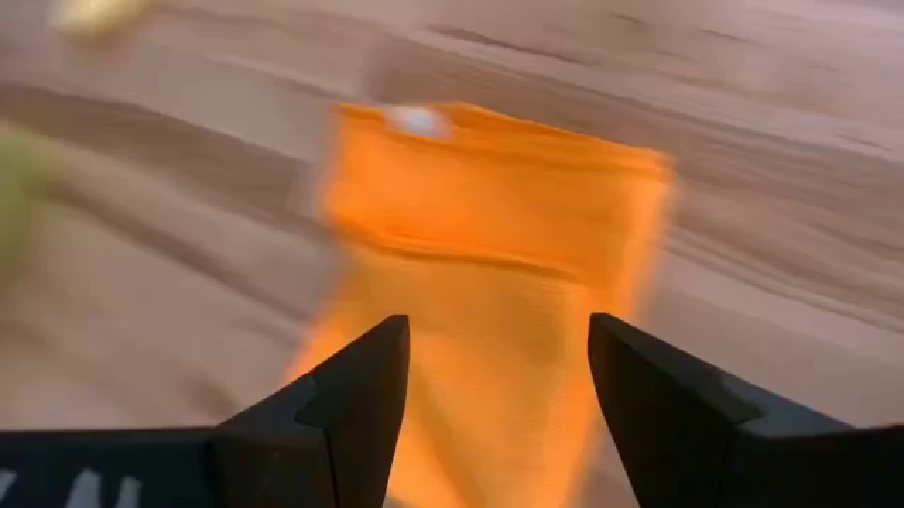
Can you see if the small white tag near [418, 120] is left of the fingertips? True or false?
true
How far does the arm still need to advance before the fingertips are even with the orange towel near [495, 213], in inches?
Still 4.9 in.
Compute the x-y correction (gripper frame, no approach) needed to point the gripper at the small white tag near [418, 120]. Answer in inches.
It's 1.3 in to the left and 1.5 in up in the gripper's frame.
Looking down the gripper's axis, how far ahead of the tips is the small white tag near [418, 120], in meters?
0.160 m ahead.
